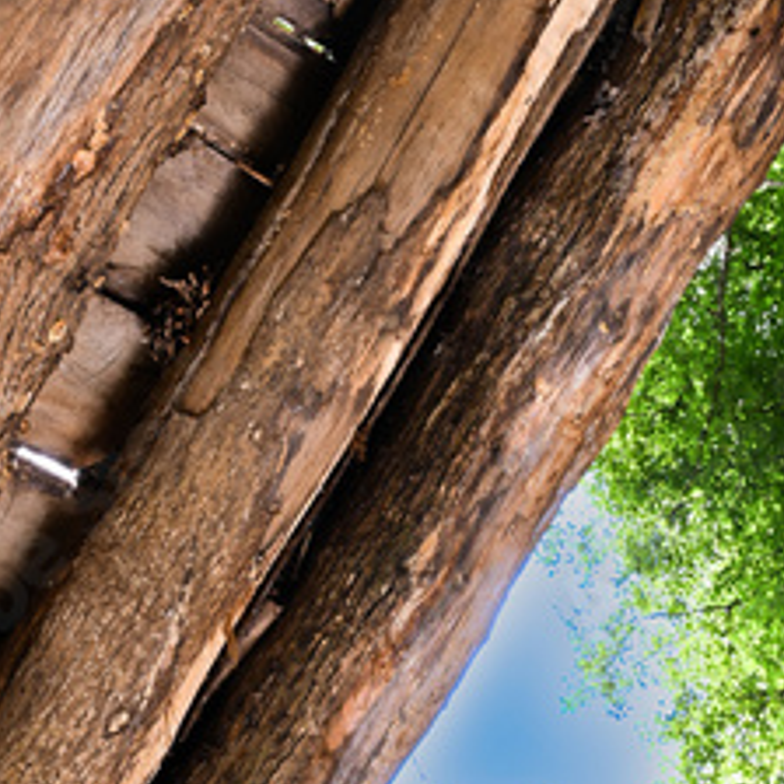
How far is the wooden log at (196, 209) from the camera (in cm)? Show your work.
Edges: (103, 289), (238, 158)
True size: about 28.3 cm
Apparent size = sqrt((238 - 103)^2 + (289 - 158)^2) = 188 px
Focal length: about 1630 px
Depth = focal length * true size / apparent size = 1630 * 28.3 / 188 = 245.4 cm
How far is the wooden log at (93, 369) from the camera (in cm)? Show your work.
Edges: (136, 312), (57, 455)
True size: about 24.4 cm
Apparent size = sqrt((136 - 57)^2 + (455 - 312)^2) = 163 px
Depth = focal length * true size / apparent size = 1630 * 24.4 / 163 = 244.0 cm
